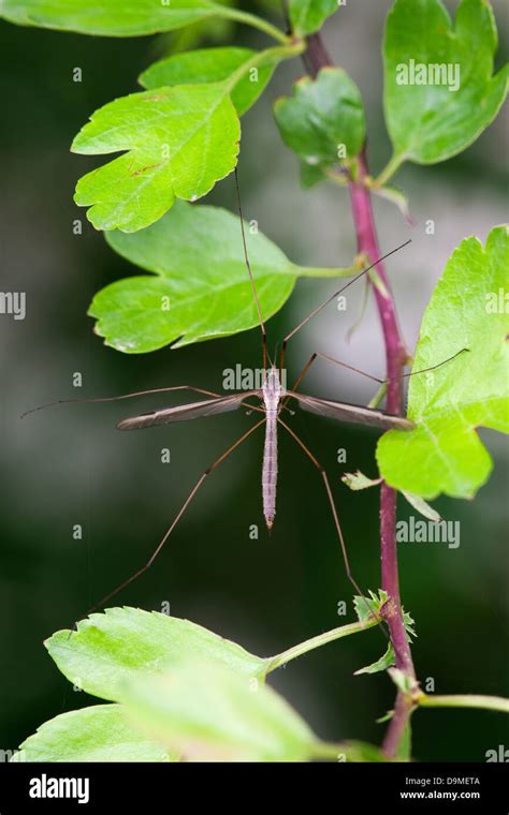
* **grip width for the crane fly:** 5 cm.
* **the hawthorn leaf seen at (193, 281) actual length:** 3 cm.
